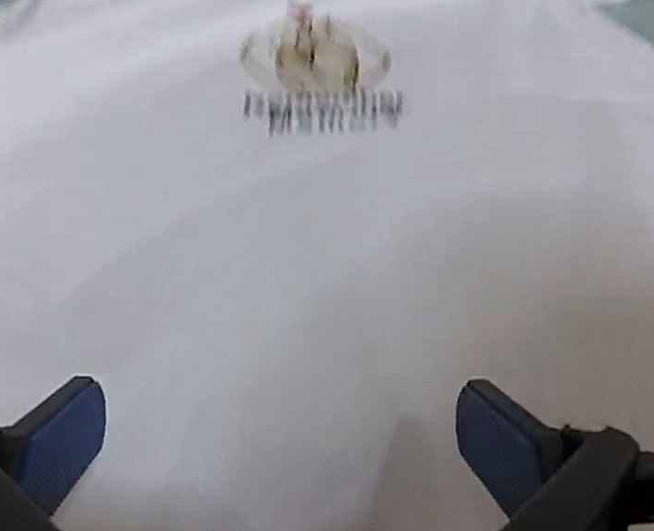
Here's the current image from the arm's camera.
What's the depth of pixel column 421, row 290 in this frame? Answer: 24.2cm.
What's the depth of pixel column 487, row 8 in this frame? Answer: 42.4cm.
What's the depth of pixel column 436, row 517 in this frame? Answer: 17.9cm.
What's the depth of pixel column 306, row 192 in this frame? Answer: 27.3cm.
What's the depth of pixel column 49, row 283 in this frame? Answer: 22.4cm.
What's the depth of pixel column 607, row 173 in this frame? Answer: 30.7cm.
